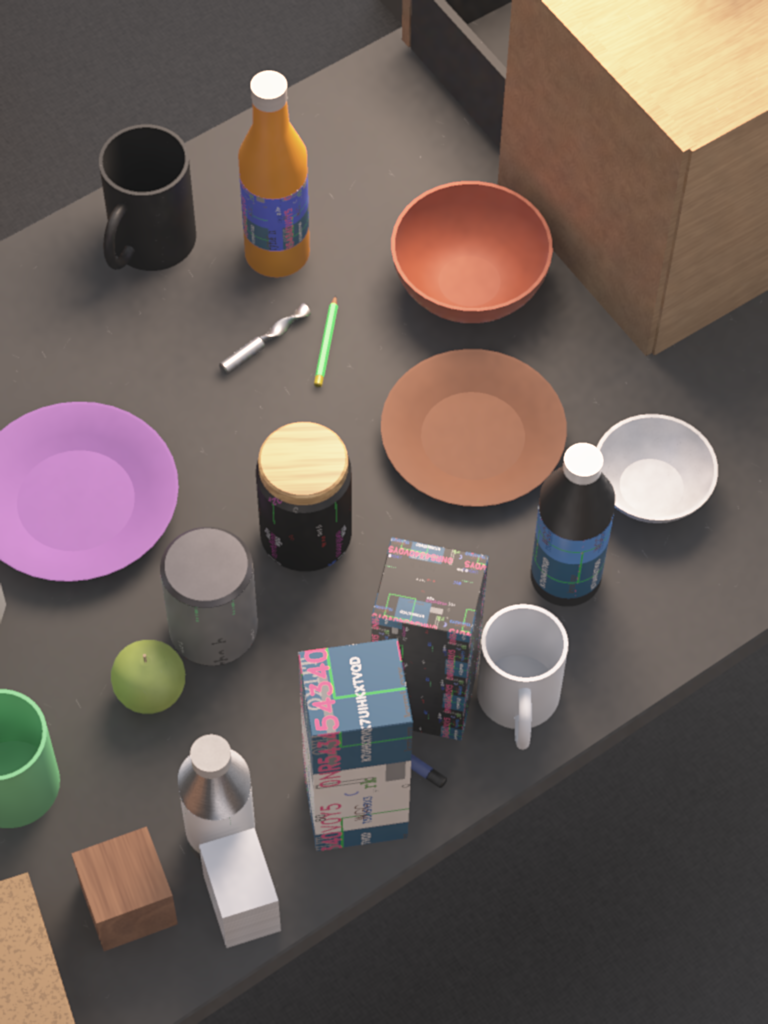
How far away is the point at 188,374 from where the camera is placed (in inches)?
83.29

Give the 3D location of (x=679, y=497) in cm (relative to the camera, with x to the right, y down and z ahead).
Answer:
(25.5, -1.3, 205.0)

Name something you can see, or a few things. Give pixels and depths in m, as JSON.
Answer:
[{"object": "box", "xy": [356, 743], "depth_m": 1.723}, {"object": "jar", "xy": [304, 497], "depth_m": 1.909}]

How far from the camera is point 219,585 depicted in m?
1.882

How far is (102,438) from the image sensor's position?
206.9 cm

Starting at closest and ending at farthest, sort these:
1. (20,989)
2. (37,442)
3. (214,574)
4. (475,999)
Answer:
(20,989)
(214,574)
(37,442)
(475,999)

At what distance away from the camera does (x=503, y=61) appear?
7.488 feet

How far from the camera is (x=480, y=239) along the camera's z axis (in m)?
2.182

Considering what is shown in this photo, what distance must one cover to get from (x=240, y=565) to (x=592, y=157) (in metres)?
0.471

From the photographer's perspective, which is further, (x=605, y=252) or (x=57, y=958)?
(x=605, y=252)

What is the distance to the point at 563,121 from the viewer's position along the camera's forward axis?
6.685 ft

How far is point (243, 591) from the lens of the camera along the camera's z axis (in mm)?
1886

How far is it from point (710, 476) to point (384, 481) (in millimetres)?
281

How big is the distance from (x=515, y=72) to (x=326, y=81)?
27.8 centimetres

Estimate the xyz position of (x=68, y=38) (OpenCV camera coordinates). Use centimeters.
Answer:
(-45.7, -68.6, 343.9)

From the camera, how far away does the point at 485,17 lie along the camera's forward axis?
2310mm

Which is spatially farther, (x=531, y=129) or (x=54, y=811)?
(x=531, y=129)

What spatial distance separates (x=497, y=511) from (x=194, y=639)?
0.297 meters
